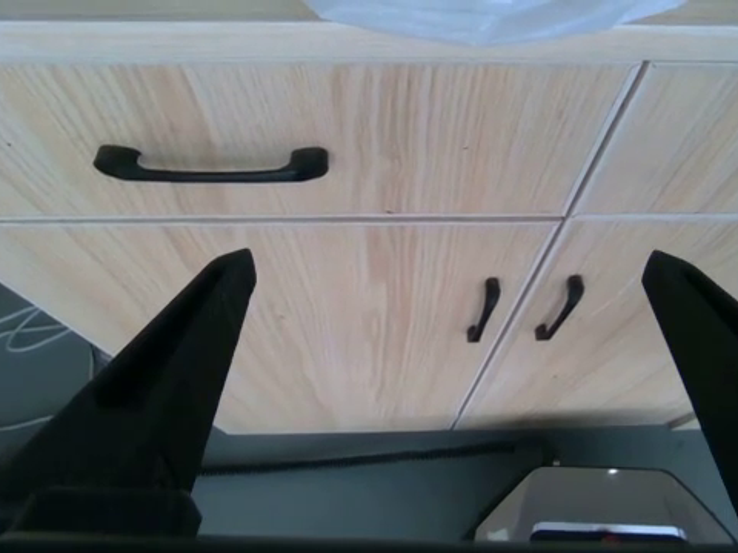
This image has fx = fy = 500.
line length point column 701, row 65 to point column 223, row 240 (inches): 12
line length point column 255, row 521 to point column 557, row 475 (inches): 21
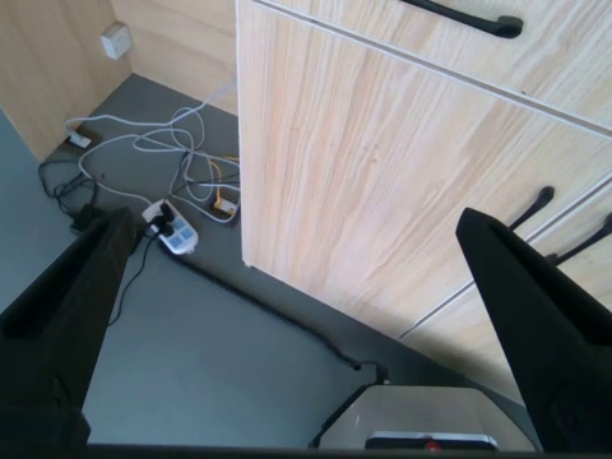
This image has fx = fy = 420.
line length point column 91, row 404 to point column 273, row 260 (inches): 20
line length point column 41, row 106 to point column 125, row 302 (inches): 22
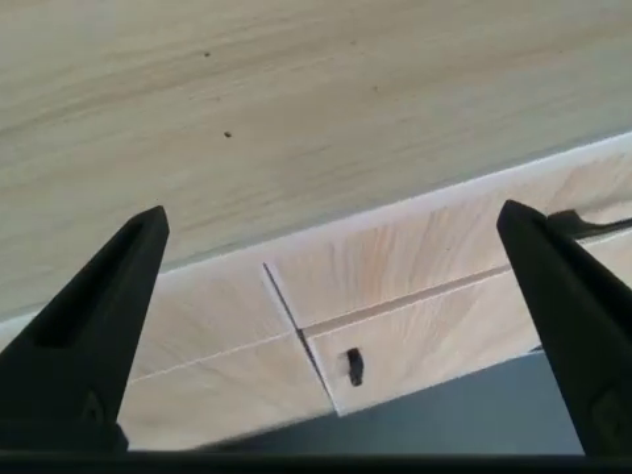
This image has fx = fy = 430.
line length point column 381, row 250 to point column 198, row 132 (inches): 5
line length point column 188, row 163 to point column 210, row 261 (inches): 2
